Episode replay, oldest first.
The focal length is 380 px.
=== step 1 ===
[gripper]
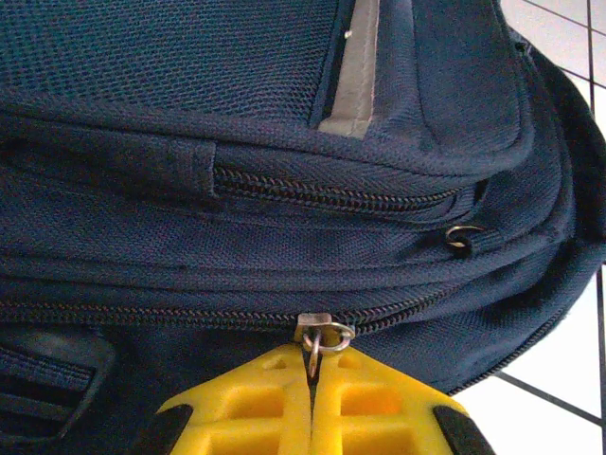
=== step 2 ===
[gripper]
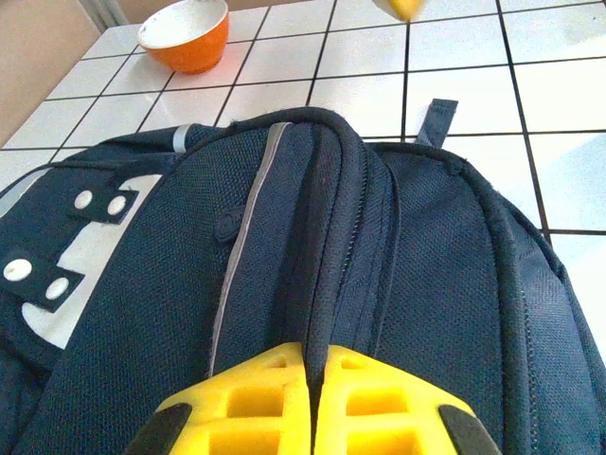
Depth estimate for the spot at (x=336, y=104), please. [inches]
15.2 in.
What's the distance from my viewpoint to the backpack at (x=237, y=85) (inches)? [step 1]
2.9 in.
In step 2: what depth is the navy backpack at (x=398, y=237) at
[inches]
4.5 in.
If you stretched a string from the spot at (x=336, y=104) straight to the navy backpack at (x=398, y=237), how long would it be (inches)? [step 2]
11.9 in.
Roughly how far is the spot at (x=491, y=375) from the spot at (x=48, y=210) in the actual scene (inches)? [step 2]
11.1 in.
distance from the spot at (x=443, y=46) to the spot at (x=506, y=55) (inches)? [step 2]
2.5 in.
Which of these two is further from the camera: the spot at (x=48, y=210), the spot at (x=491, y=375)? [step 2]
The spot at (x=48, y=210).
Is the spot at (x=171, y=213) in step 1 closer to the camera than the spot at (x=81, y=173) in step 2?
Yep.
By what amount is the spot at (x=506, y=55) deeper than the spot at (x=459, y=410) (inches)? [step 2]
12.4 in.
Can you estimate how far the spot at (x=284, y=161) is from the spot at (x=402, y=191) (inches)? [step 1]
1.1 in.
